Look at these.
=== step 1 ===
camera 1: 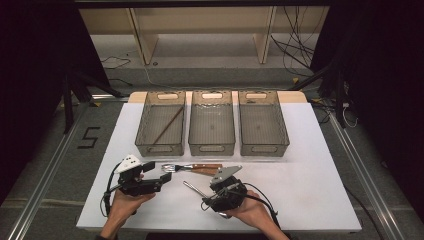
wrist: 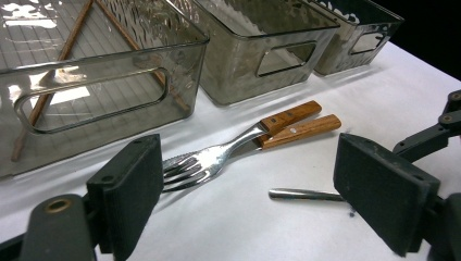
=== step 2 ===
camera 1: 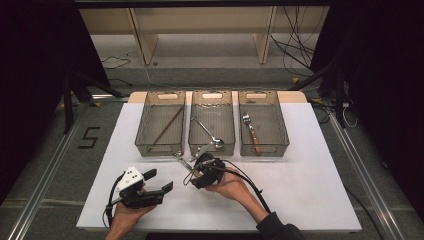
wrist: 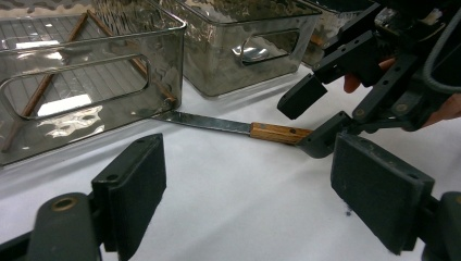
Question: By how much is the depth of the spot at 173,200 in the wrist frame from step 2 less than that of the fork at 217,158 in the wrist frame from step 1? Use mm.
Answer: 33 mm

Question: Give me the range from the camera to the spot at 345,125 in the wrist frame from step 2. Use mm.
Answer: Roughly 158 mm

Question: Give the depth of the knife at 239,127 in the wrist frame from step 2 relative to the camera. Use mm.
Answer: Roughly 214 mm

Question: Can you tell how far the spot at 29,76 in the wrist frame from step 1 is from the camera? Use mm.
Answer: Roughly 111 mm

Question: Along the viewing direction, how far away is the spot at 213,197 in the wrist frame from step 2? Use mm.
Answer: Roughly 162 mm

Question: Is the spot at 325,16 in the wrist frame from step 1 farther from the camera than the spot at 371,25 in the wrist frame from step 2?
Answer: Yes

